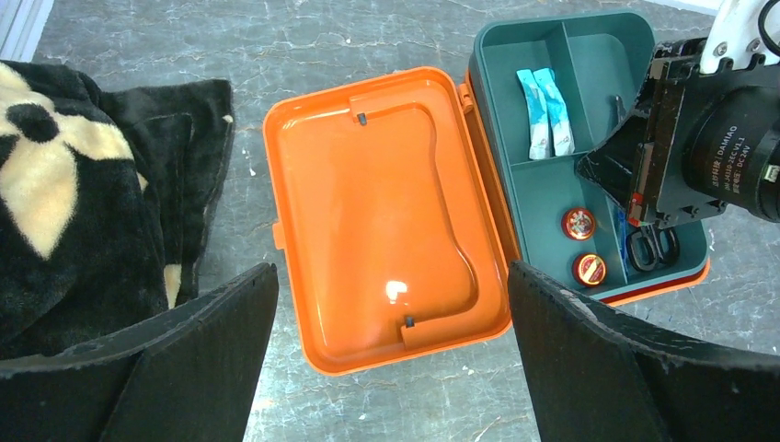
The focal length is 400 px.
From the fingertips, the distance to the scissors seen at (654, 244) comes to 26.4 cm.
Aligning the TCP with the teal plastic compartment tray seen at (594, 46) requires a shift to the right.
Distance from the fingertips to the lid seen at (385, 235): 17.1 cm.
Projected onto the approach axis, the distance from the fingertips to the teal plastic compartment tray comes to 25.0 cm.
